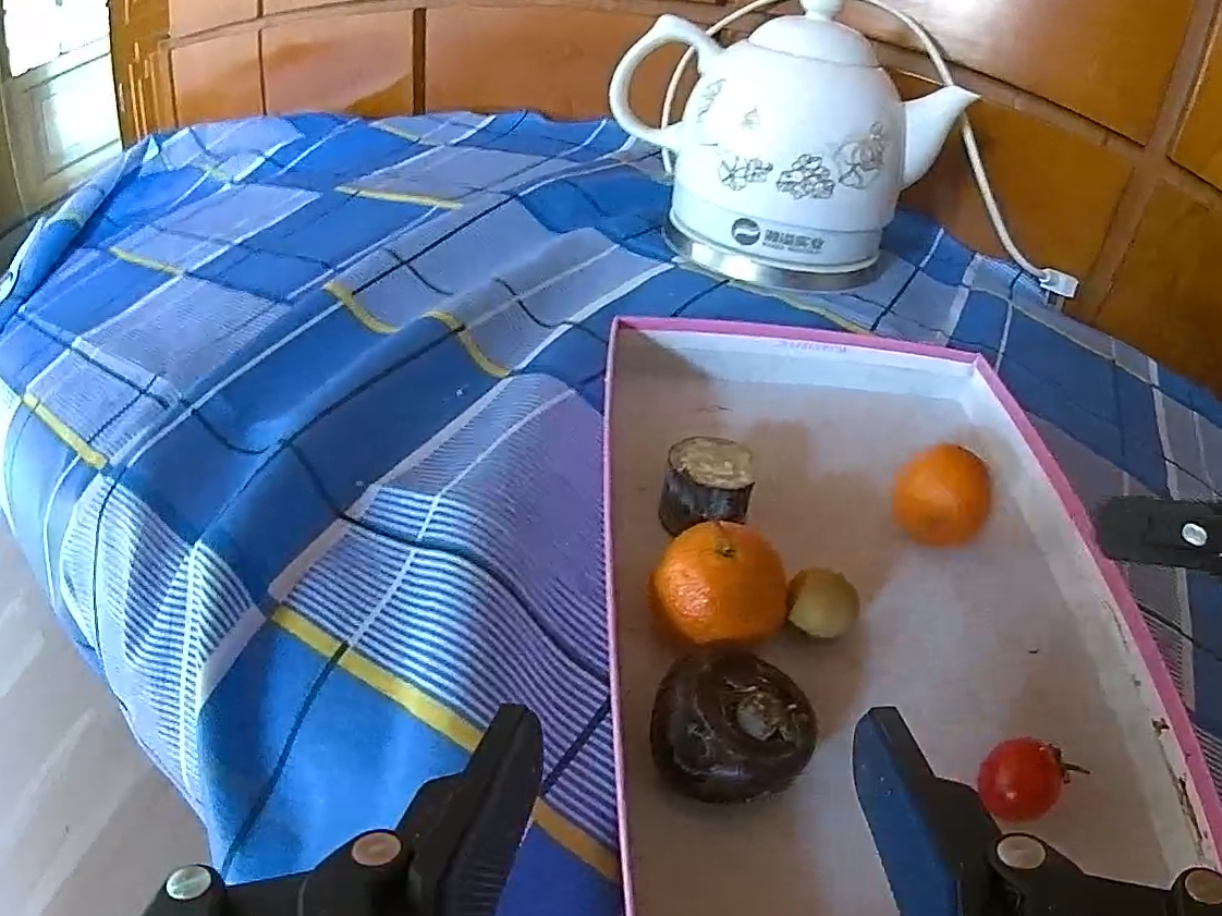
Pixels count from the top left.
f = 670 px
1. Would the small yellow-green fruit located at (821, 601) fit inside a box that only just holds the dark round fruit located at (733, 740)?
Yes.
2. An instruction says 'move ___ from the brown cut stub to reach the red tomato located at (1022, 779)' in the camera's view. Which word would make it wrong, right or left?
Left.
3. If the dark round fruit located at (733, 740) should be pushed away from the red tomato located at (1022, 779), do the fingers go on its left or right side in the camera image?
Right.
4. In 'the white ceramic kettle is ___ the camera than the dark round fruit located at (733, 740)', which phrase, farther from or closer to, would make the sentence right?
Farther from.
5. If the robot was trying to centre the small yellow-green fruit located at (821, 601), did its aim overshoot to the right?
No.
